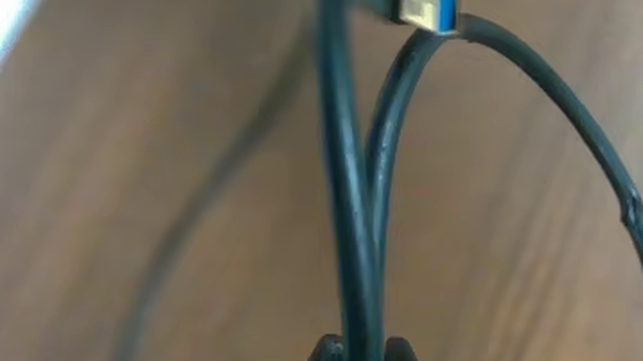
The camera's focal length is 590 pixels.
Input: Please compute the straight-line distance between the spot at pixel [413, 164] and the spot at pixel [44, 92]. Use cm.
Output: 27.2 cm
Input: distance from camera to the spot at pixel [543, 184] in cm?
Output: 33.4 cm
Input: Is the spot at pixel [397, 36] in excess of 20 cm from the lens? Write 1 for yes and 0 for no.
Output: 1
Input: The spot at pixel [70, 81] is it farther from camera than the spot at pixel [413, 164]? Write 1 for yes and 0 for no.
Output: 1
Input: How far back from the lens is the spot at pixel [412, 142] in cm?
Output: 36.0 cm
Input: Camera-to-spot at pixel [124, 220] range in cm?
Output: 38.8 cm
